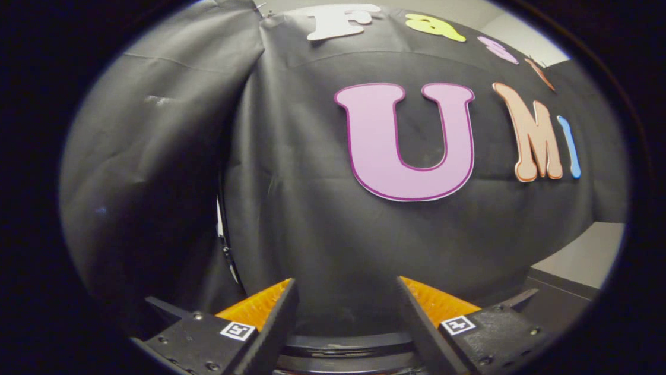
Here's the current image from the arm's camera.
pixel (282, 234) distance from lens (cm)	38.0
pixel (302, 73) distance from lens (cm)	40.6
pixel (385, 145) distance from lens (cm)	37.1
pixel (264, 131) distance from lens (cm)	37.7
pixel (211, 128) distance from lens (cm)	28.2
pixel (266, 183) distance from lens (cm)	36.9
